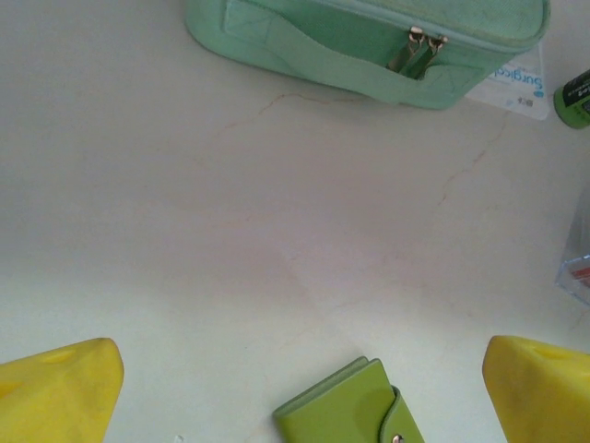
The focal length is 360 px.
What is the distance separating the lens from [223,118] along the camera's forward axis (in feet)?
0.879

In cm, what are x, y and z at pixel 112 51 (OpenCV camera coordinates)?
(-13.1, -12.1, 25.7)

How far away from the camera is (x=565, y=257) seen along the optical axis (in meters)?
0.323

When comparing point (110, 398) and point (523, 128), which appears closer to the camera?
point (110, 398)

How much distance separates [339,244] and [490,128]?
0.193 m

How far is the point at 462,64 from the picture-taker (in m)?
0.259

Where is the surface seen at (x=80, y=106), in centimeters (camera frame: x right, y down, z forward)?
(-14.5, -7.7, 24.3)

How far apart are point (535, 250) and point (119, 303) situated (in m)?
0.335

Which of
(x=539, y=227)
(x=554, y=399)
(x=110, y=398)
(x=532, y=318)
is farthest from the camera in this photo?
(x=539, y=227)

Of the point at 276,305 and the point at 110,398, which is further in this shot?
the point at 276,305

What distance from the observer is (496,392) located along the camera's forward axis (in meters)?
0.088

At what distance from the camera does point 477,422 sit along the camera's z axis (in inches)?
10.49

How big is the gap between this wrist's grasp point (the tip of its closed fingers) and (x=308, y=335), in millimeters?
161

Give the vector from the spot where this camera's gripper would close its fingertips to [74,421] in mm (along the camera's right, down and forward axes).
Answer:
(-49, 8, -16)

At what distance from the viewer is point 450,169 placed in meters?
0.312

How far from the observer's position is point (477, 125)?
0.332m

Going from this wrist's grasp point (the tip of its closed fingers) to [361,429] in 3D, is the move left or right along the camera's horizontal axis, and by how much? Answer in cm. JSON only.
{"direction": "right", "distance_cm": 4.0}

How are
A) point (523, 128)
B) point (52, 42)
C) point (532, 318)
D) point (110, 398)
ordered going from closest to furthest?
1. point (110, 398)
2. point (52, 42)
3. point (532, 318)
4. point (523, 128)

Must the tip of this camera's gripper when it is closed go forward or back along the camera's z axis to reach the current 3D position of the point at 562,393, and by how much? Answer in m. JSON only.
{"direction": "back", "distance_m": 0.027}

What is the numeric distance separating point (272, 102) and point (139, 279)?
0.161 m

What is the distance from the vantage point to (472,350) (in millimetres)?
279

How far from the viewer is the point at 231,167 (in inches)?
10.28

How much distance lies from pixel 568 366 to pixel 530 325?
0.273 metres

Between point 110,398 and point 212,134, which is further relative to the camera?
point 212,134

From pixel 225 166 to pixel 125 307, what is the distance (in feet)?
0.373

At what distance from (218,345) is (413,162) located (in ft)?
0.684

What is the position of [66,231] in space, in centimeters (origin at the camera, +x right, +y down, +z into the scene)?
(-14.2, 0.6, 22.4)
